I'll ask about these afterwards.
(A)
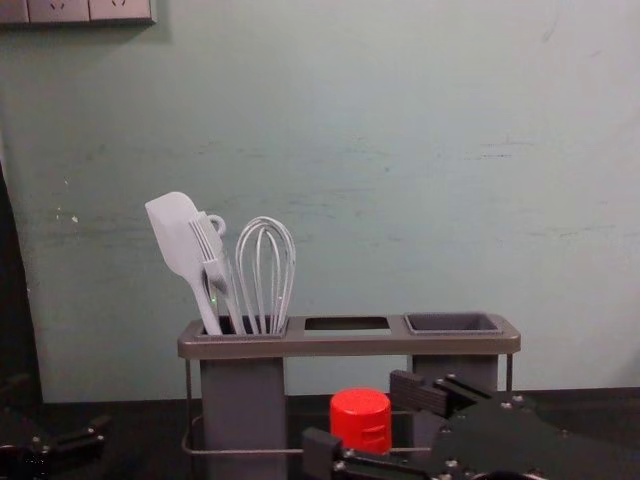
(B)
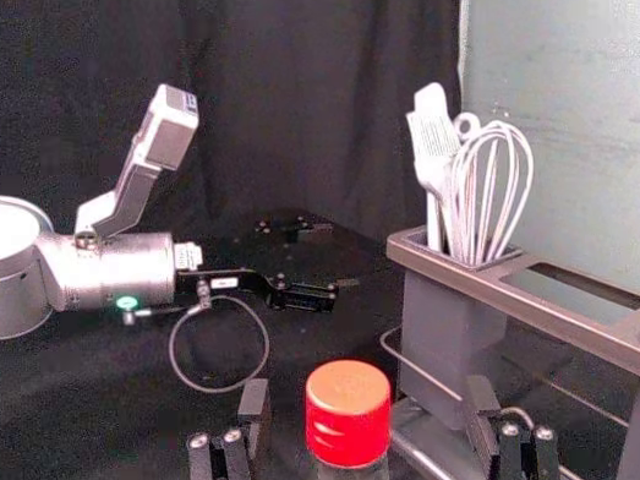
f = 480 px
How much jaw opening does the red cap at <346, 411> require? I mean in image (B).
About 2.9 cm.
